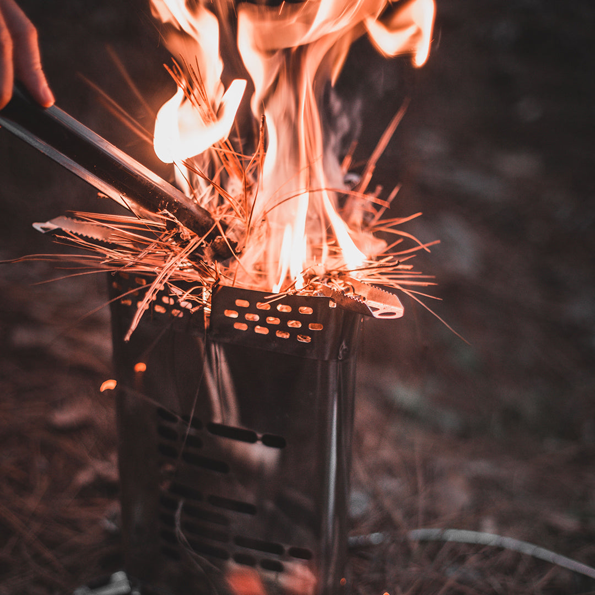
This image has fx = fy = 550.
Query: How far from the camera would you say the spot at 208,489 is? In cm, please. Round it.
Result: 29 cm
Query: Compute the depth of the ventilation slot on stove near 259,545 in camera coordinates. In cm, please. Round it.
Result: 29 cm
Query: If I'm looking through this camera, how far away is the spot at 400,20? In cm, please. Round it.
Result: 33 cm
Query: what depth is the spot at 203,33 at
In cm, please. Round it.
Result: 32 cm
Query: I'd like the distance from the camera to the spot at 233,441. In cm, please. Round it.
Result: 28 cm
